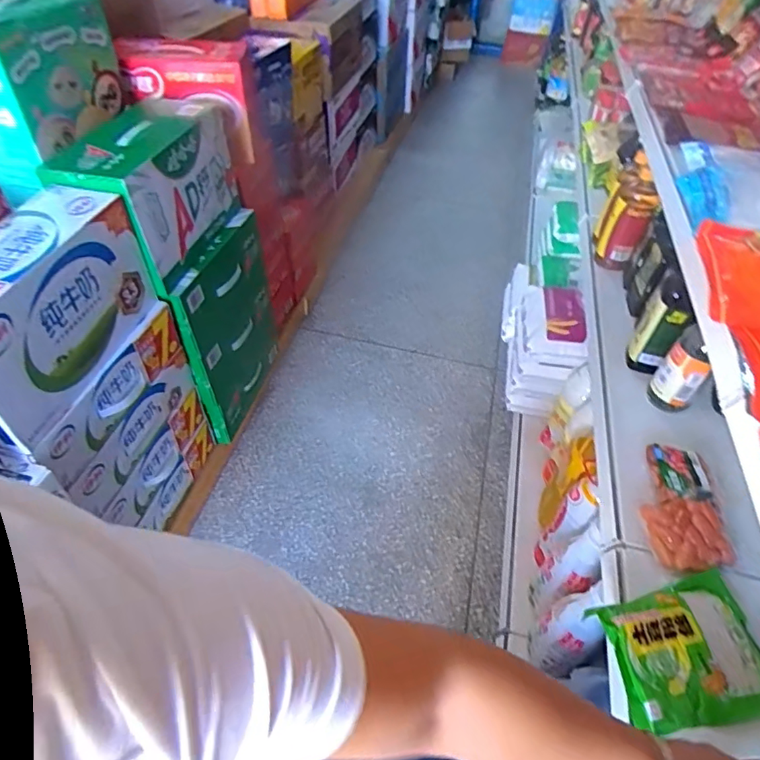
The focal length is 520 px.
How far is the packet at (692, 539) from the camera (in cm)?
65.6
